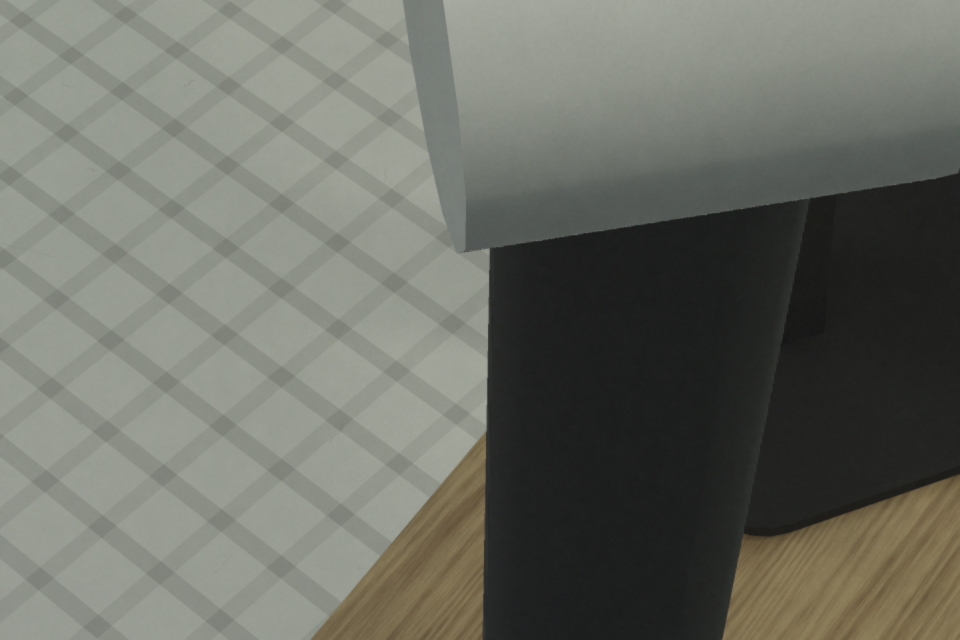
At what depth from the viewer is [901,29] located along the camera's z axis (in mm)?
489

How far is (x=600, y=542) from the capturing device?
0.652 m

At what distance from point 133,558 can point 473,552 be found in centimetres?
13.7

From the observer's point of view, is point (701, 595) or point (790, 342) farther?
point (790, 342)

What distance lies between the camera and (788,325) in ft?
4.244

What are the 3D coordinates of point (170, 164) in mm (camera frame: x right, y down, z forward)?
(-138, -69, 1391)

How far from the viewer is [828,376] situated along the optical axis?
129.2 cm

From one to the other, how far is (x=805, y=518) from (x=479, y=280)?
0.188 meters

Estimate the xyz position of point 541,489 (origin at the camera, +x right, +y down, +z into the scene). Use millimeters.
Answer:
(13, 35, 642)

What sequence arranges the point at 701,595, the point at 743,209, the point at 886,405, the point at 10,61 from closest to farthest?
the point at 743,209 → the point at 701,595 → the point at 886,405 → the point at 10,61

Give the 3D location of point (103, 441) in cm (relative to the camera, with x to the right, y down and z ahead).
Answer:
(-15.6, 5.0, 129.5)

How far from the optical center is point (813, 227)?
1250 millimetres

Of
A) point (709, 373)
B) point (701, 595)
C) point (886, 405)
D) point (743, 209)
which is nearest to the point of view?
point (743, 209)

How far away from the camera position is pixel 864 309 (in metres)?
1.314

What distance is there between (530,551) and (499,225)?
18.2 centimetres

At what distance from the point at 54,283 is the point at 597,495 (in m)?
0.749

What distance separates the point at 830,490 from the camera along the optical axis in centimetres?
125.5

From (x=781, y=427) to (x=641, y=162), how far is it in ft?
2.593

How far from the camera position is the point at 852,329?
1.307 meters

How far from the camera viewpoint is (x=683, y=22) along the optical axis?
0.484 metres

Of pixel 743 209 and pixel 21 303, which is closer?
pixel 743 209

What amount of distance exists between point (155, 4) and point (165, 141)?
87 millimetres
